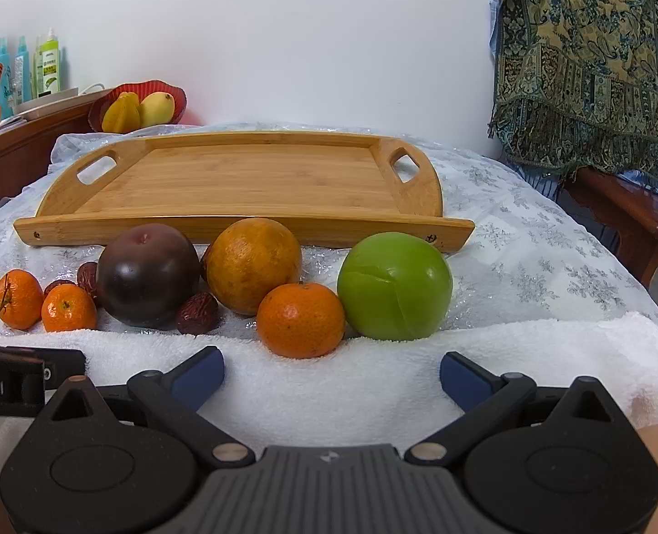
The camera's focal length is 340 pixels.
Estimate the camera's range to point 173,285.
16.6 centimeters
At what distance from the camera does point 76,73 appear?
62.7 centimeters
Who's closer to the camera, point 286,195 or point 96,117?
Point 286,195
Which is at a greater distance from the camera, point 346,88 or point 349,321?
Point 346,88
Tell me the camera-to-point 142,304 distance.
15.8 centimeters
